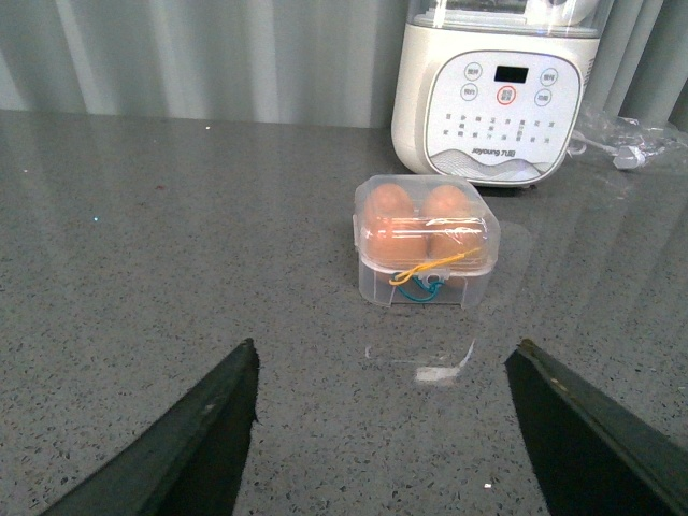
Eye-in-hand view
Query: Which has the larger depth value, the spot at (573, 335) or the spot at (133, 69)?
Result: The spot at (133, 69).
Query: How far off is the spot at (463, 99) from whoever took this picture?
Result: 437mm.
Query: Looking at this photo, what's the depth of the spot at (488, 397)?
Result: 249mm.
